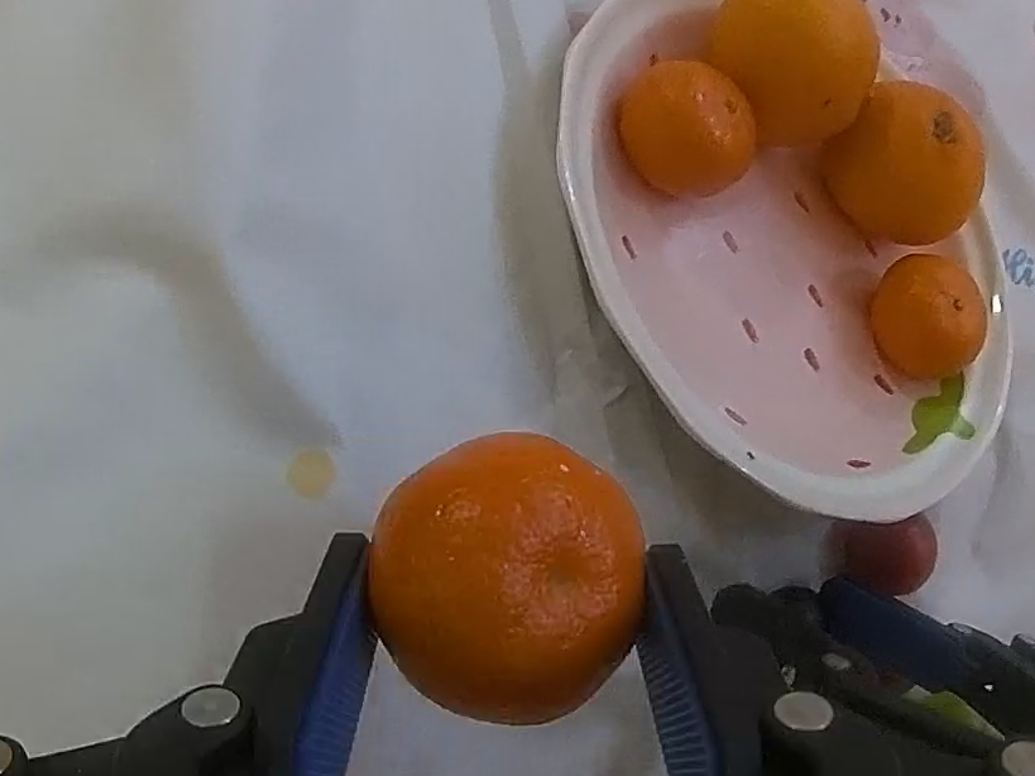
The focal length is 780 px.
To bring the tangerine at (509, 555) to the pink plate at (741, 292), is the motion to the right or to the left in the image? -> right
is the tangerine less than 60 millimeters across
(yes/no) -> yes
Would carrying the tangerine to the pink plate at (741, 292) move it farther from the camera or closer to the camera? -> farther
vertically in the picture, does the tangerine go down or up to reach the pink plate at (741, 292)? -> up
